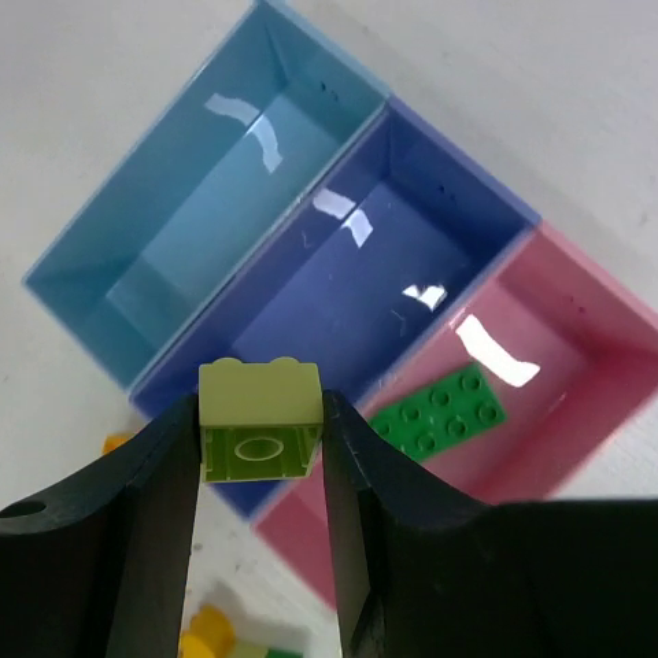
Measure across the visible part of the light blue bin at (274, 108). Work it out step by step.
True size ≈ 16.6 cm
Opposite edges: (77, 335), (330, 42)
Size in pixels = √((330 - 77)² + (335 - 42)²) = 387 px
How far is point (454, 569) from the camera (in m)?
0.044
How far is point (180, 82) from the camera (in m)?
0.309
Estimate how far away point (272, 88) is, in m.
0.284
